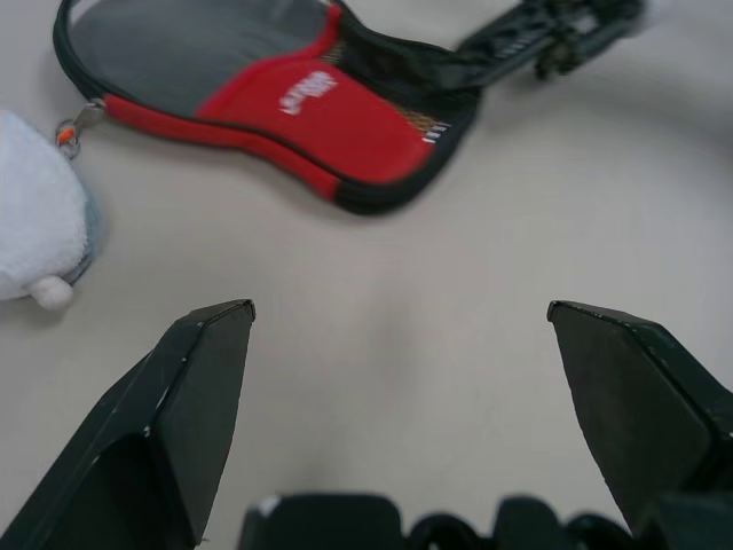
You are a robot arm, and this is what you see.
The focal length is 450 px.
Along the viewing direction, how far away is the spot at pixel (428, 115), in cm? 25.4
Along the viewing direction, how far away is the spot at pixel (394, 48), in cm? 26.2
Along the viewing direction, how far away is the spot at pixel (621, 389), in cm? 7.6
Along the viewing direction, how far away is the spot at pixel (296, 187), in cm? 24.4
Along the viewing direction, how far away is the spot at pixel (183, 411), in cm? 6.5
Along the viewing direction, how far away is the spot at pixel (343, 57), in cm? 27.9
